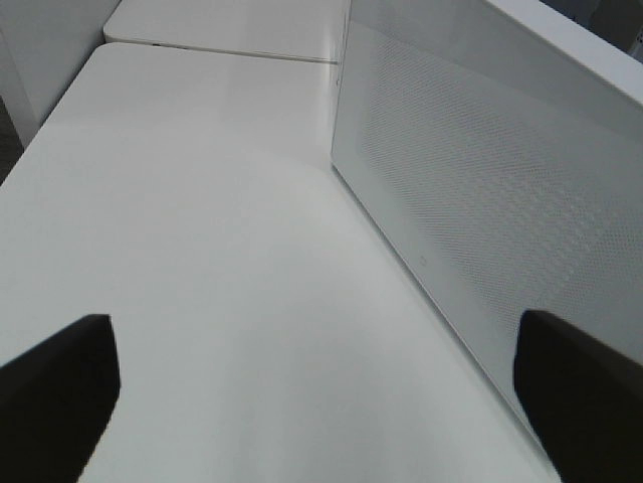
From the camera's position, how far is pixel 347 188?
523mm

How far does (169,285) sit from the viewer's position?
1.387ft

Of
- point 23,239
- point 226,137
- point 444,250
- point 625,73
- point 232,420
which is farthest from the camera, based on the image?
point 226,137

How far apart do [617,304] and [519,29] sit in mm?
155

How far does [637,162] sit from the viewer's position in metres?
0.232

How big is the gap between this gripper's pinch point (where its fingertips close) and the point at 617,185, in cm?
19.6

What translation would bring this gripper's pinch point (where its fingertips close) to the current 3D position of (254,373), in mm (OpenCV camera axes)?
(-49, 84, 255)

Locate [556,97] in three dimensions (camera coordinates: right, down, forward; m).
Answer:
(0.123, -0.064, 0.261)

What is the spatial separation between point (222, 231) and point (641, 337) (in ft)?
1.103

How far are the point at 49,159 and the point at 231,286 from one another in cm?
25.2

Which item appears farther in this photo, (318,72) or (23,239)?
(318,72)

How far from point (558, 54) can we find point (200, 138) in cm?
39.8

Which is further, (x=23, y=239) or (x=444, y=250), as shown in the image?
(x=23, y=239)

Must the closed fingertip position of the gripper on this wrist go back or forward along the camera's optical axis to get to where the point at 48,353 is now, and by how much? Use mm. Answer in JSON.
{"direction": "back", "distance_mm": 25}

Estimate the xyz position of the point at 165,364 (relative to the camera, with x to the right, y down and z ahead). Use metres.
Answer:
(-0.116, 0.109, 0.375)

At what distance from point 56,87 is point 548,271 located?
1.851ft

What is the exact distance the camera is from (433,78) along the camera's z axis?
0.348m

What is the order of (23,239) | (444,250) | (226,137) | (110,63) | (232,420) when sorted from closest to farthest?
(232,420), (444,250), (23,239), (226,137), (110,63)

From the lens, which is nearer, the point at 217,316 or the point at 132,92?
the point at 217,316

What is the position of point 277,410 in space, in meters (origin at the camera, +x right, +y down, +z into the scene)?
(-0.030, 0.137, 0.358)

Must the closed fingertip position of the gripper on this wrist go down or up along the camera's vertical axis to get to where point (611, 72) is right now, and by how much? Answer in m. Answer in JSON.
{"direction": "up", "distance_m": 0.101}

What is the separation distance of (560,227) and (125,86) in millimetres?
529

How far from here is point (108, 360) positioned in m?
0.115

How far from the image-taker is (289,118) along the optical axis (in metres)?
0.596

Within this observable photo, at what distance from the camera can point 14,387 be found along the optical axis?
0.084 metres

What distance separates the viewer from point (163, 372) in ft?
1.217

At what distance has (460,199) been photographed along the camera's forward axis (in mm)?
357
